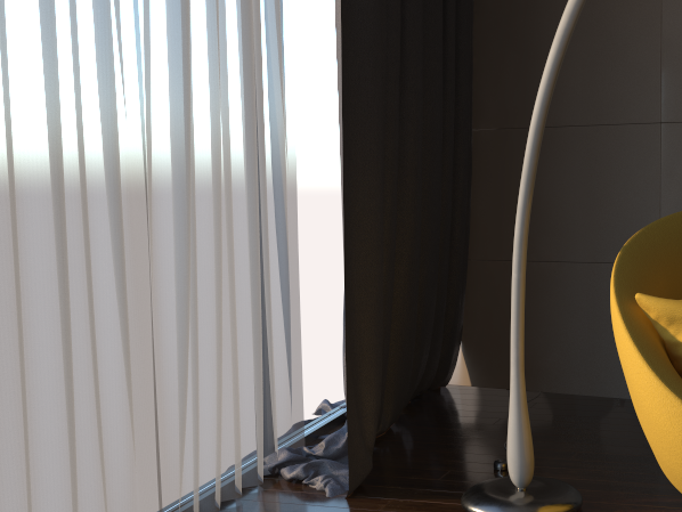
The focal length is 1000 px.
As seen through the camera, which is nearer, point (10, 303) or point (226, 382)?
point (10, 303)

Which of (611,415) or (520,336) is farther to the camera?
(611,415)

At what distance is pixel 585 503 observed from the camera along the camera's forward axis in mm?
3270

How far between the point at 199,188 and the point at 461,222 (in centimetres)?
200

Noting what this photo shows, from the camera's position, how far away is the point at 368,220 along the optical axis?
371cm

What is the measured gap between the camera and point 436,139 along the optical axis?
460cm

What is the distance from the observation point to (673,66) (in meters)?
4.72

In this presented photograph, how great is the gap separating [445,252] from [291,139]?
1.20 m

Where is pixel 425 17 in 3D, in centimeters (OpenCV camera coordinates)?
(38, -106, 453)

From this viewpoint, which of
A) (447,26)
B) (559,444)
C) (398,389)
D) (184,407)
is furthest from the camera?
(447,26)

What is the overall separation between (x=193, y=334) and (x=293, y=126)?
1.11 m

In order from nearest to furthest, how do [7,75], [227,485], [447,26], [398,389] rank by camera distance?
[7,75], [227,485], [398,389], [447,26]

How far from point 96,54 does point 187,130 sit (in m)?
0.43

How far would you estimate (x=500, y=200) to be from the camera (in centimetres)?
529

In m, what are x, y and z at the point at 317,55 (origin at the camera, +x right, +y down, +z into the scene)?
(-0.09, -0.87, 4.51)

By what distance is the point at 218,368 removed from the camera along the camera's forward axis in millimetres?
3399

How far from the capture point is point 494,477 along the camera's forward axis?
12.0ft

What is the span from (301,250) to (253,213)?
2.31 ft

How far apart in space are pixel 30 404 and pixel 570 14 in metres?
1.72

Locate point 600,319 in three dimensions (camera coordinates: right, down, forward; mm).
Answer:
(1315, 323, 4996)

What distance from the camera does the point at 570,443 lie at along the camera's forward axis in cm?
410

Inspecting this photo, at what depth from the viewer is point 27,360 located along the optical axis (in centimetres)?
261

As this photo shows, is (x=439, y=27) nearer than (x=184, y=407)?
No
